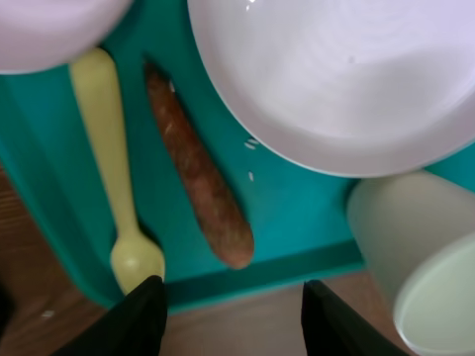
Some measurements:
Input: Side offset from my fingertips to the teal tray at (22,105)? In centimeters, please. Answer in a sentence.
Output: The horizontal offset in the image from the tool tip to the teal tray at (22,105) is 11.0 cm left.
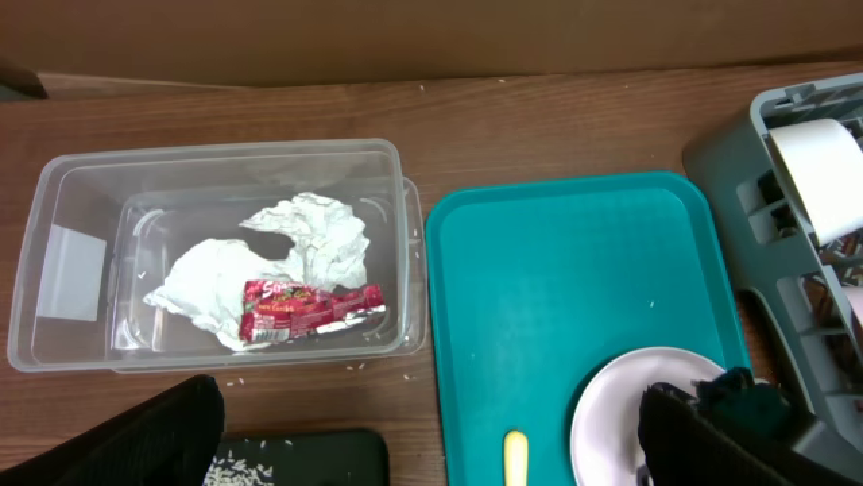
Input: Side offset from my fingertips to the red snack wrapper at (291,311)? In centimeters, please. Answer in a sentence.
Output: The horizontal offset in the image from the tool tip to the red snack wrapper at (291,311) is 13.5 cm left.
